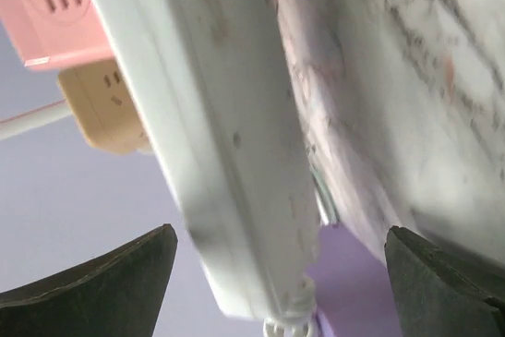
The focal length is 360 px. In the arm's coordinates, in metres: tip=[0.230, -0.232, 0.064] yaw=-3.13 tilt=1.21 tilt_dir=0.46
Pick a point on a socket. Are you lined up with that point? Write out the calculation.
Socket: at (48, 14)
Going straight down, the gripper lands at: (282, 235)
Gap right in the picture: about -0.110 m
Gap up in the picture: about 0.034 m
Picture right, in the arm's axes = (cos(yaw), sin(yaw)) = (cos(-3.13), sin(-3.13)) = (-1.000, -0.012)
Picture up, in the arm's axes = (-sin(yaw), cos(yaw)) = (0.012, -1.000)
Move = gap right * picture right + gap up * picture up = -0.110 * (-1.000, -0.012) + 0.034 * (0.012, -1.000) = (0.110, -0.033) m
Goal = tip + move = (0.230, -0.232) + (0.110, -0.033) = (0.340, -0.265) m
Length of the move = sqrt(0.110^2 + (-0.033)^2) = 0.115 m
Lined up (within 0.02 m)? 0.115 >= 0.02, so no
